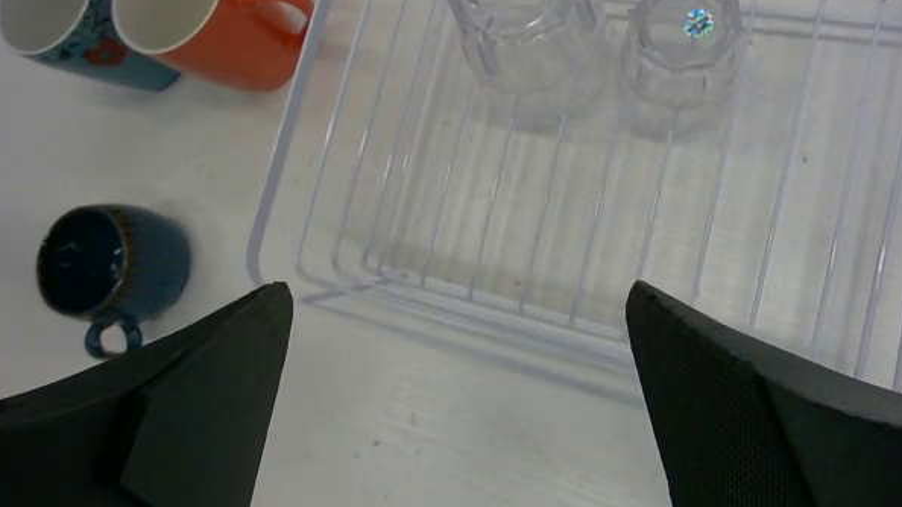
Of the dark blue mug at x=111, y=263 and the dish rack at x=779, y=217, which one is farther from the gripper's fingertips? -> The dark blue mug.
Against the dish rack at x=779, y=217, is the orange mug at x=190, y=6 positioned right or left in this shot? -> Left.
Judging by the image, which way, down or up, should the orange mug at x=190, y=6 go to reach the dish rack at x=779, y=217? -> Down.
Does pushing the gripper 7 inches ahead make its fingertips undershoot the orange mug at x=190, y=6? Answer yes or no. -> Yes.
